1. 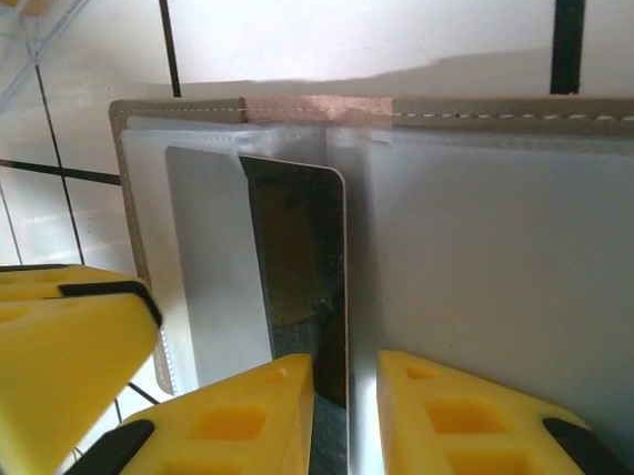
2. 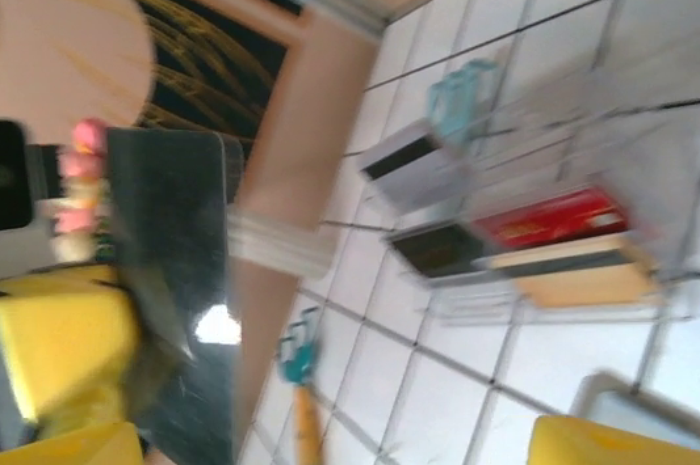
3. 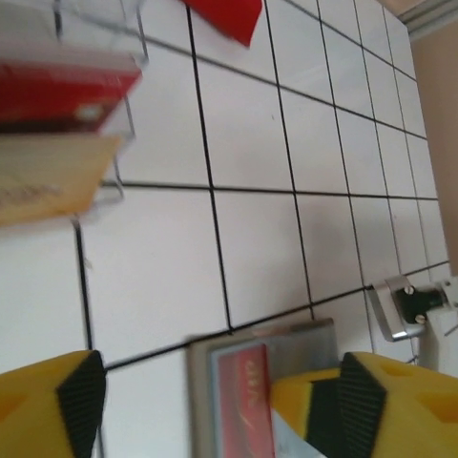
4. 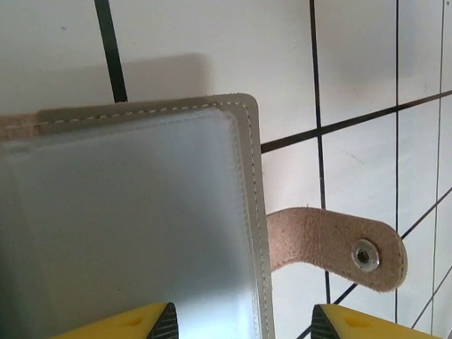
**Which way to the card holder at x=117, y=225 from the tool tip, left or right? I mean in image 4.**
Going by the photo, left.

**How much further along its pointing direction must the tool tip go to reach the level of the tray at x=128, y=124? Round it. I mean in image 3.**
It's 16 cm.

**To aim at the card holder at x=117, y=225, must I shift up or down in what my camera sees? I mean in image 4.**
Up, as the camera sees it.

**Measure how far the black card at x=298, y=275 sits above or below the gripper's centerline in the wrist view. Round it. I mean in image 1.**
Move 2 cm up.

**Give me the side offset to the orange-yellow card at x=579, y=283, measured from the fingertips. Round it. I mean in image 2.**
15 cm to the right, approximately.

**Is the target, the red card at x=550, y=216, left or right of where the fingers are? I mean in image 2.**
Confirmed: right.

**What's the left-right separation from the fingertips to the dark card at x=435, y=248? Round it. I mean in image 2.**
Maybe 8 cm to the right.

